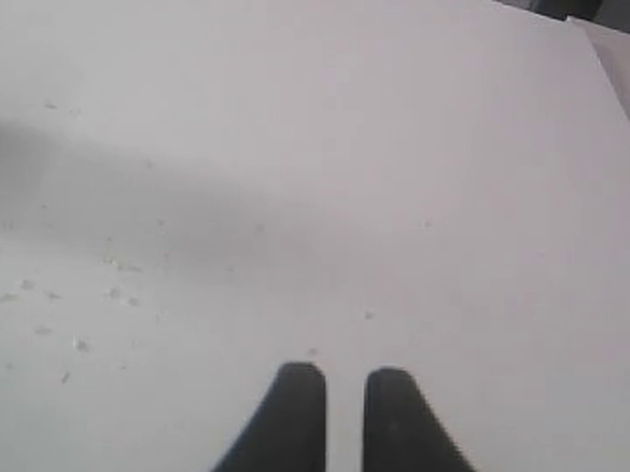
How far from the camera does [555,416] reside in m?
0.373

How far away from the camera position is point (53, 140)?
0.432 metres

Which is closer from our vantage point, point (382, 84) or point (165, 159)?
point (165, 159)

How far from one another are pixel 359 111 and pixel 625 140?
0.205 metres

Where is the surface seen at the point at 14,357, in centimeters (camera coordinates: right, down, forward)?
(-11.0, 4.4, 32.5)

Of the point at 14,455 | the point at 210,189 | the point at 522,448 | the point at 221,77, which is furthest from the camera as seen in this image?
the point at 221,77

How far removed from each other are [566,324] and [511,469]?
0.105m

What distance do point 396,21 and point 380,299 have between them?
1.071 feet

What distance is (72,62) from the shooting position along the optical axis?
49.5 centimetres

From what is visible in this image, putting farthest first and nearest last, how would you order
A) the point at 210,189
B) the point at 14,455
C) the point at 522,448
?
the point at 210,189 > the point at 522,448 > the point at 14,455

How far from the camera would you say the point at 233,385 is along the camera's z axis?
0.341m

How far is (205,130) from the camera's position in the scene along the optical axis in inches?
18.69

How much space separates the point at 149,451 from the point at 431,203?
227mm

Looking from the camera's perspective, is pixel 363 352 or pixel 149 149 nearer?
pixel 363 352

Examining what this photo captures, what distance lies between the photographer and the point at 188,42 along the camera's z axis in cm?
54.8

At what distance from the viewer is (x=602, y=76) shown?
0.687 m

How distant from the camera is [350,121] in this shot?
0.525m

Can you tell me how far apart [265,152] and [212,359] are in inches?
6.20

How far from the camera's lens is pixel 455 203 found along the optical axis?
48.3cm

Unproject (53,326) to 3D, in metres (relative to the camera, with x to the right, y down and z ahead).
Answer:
(-0.101, 0.035, 0.341)

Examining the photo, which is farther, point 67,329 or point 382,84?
point 382,84

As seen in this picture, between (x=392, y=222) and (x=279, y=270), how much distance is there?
81mm

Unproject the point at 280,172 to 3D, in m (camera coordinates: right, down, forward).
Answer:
(-0.018, -0.034, 0.462)
